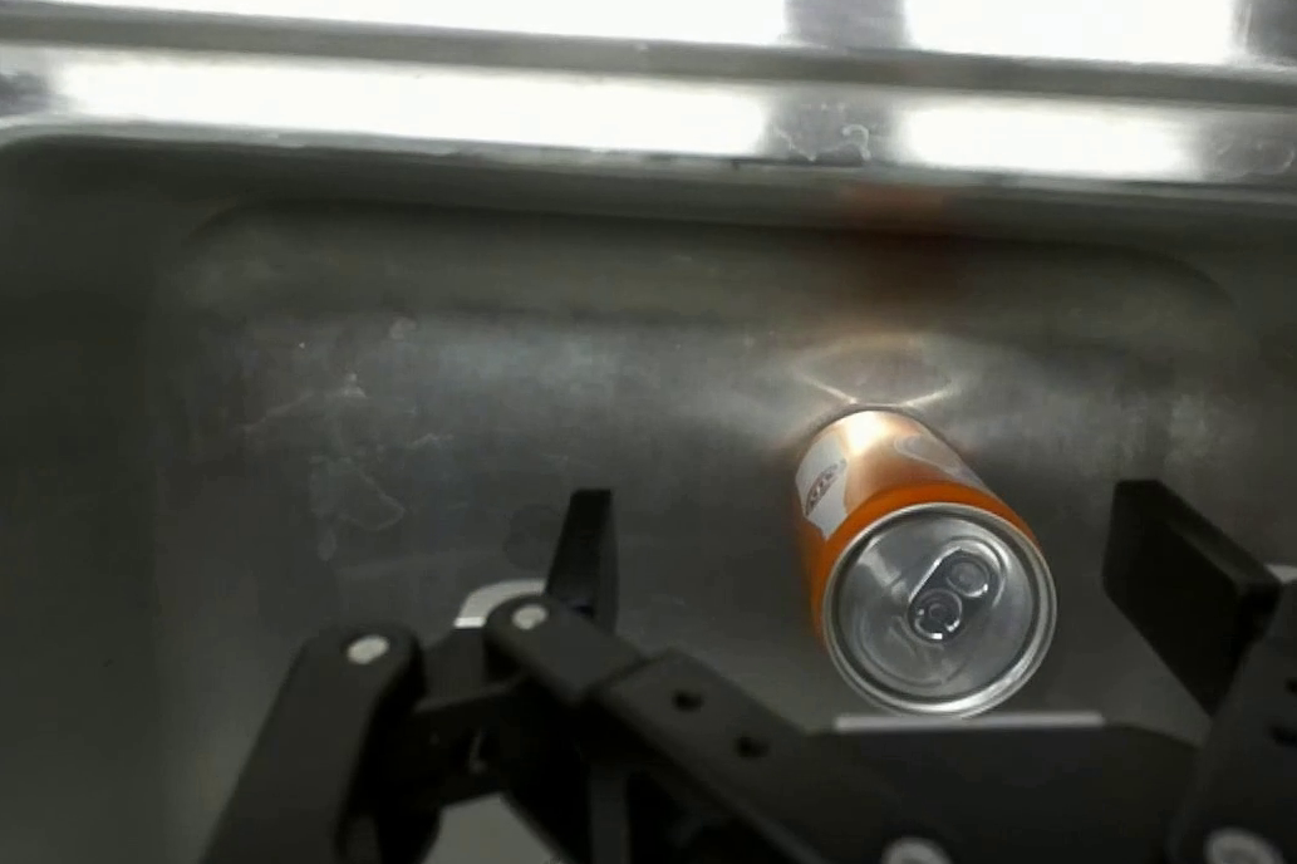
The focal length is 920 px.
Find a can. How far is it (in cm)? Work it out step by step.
Location: (923, 559)
Edges: (827, 649), (989, 491)
Span in the image = √((989 - 827)² + (649 - 491)²) = 226 px
Real span ≈ 5.5 cm
Distance from the camera = focal length × real span / span in the image = 920 × 5.5 / 226 = 22.4 cm
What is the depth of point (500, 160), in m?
0.189
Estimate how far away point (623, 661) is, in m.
0.104
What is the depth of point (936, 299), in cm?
29.7
